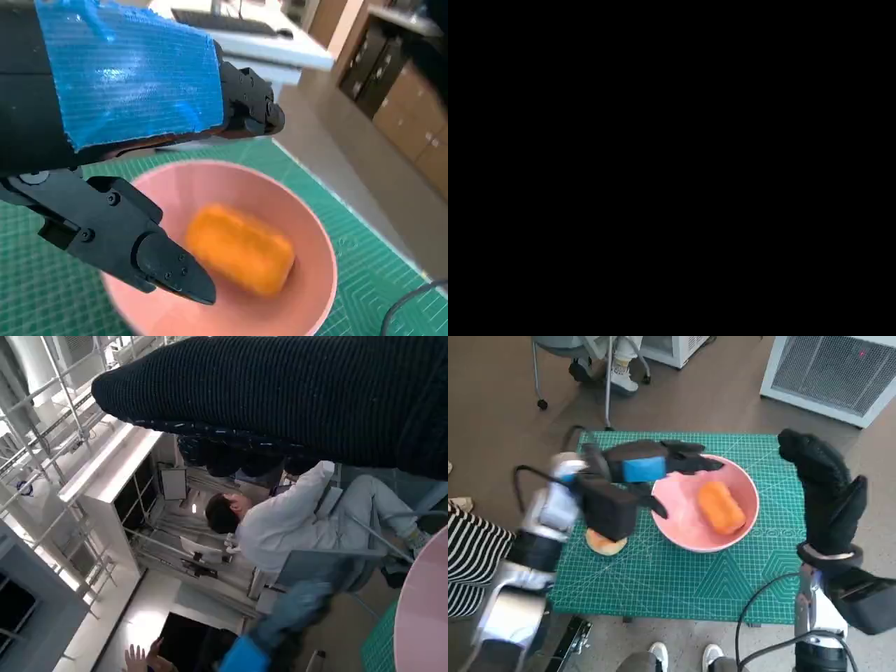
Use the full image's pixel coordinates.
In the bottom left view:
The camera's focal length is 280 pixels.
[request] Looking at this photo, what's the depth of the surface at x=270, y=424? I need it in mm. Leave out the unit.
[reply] 72
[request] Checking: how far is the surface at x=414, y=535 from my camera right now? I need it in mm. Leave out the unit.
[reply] 1133
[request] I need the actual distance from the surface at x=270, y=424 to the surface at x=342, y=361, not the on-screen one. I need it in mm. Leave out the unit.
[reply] 21
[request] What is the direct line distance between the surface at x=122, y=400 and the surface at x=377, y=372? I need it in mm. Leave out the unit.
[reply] 68
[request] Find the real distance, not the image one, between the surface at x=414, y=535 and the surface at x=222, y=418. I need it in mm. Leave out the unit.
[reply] 1318
